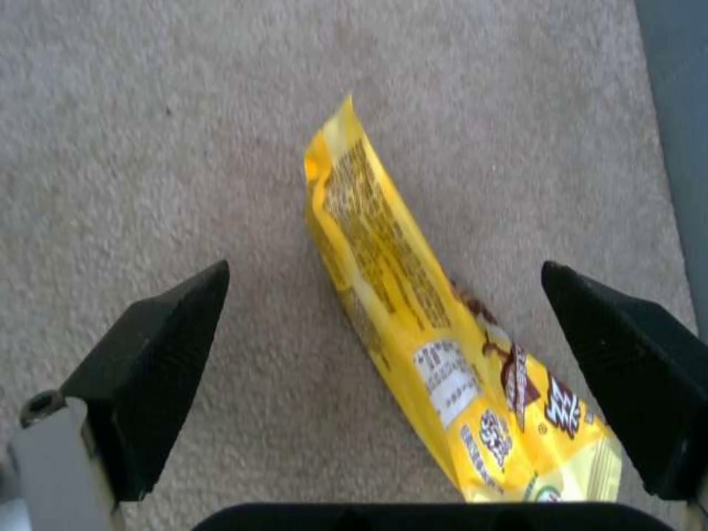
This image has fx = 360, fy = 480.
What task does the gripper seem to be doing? Reaching to pick up a packet
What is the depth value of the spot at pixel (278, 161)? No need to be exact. 176mm.
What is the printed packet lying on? A greyish, carpet-like surface
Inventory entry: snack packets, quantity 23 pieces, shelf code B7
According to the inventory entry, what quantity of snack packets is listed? The entry lists 23 pieces.
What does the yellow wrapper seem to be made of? It seems to be made of thin, shiny plastic film.
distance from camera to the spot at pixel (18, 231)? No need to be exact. 133mm.
